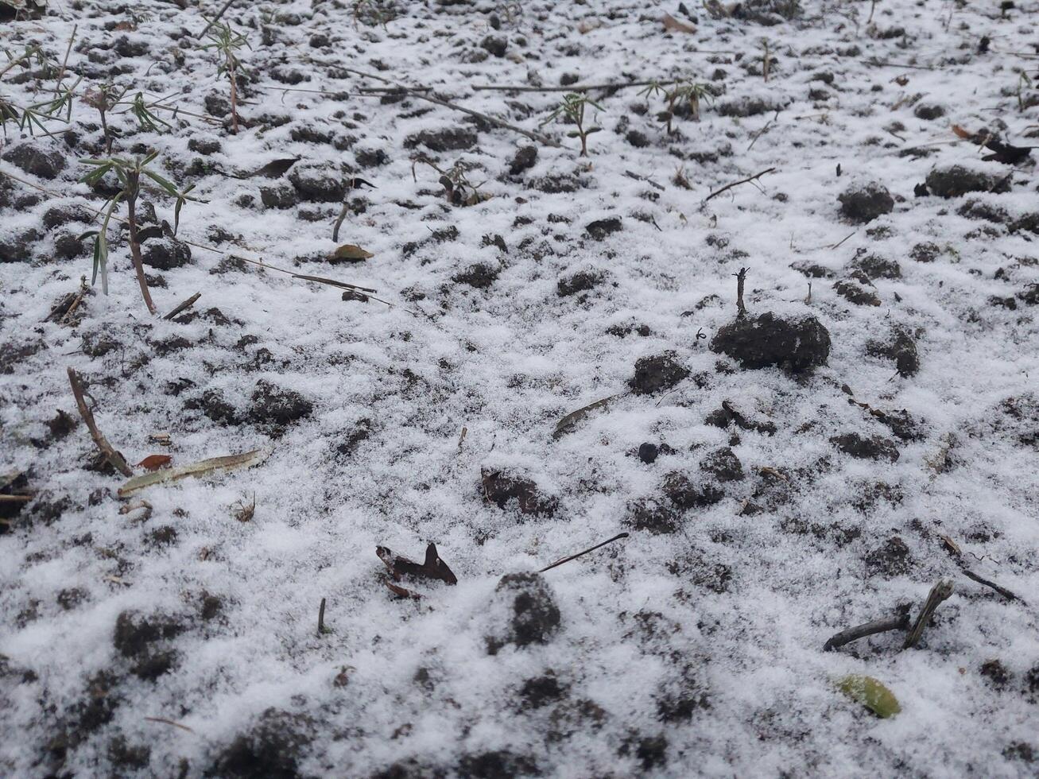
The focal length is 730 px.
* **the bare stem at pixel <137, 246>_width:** 0.3 inches.
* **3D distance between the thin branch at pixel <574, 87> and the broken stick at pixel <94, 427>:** 28.7 inches.
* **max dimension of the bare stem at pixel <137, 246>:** 3.9 inches.
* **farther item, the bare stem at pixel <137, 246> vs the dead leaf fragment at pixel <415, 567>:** The bare stem.
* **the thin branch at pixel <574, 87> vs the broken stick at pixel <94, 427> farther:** The thin branch.
